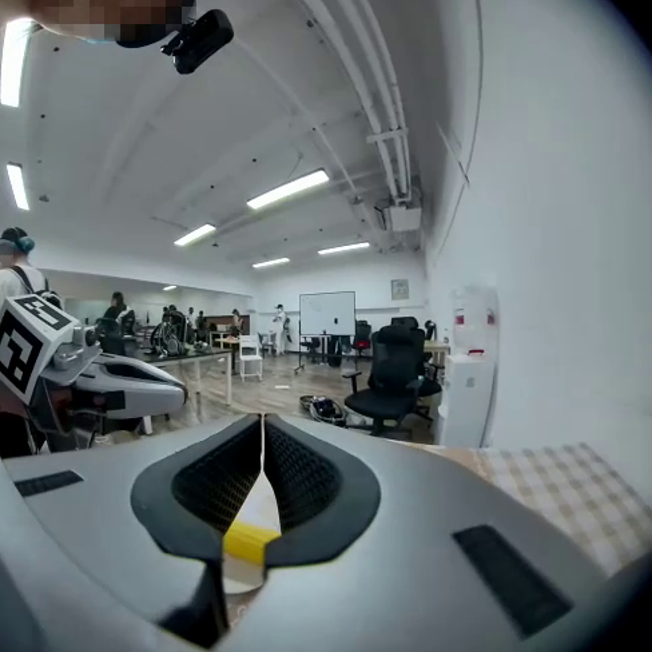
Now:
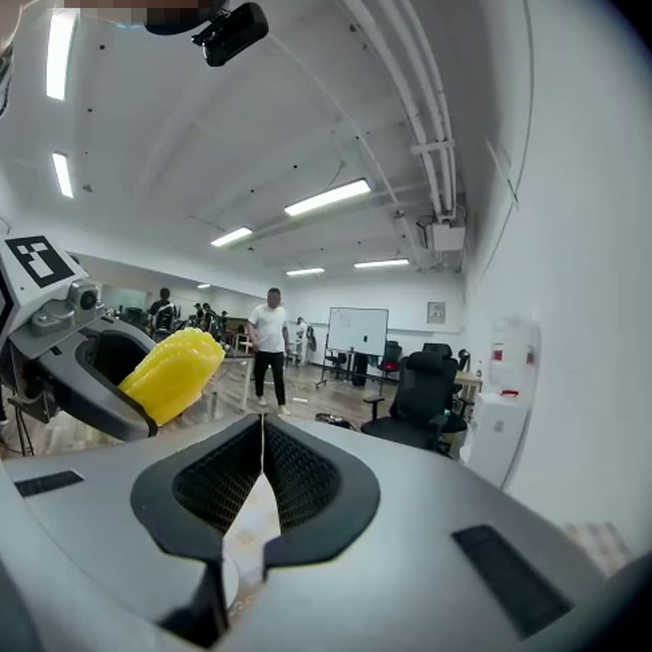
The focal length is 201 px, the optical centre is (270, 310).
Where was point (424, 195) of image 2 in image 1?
[380, 180]
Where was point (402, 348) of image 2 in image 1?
[372, 325]
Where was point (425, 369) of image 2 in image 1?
[395, 341]
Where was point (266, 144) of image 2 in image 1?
[224, 140]
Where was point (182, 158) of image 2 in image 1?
[139, 158]
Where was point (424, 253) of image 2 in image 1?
[383, 234]
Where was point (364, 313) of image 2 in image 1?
[332, 297]
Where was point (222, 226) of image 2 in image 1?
[184, 224]
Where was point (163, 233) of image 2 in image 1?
[124, 237]
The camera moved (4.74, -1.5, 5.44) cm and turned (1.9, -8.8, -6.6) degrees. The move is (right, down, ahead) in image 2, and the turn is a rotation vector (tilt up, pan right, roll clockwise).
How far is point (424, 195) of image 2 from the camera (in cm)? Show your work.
Match in image 1: (380, 180)
Lens distortion: too large to triangulate
Depth by eye: about 241.6 cm
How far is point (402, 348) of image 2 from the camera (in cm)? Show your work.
Match in image 1: (372, 325)
Lens distortion: too large to triangulate
Depth by eye: about 460.3 cm
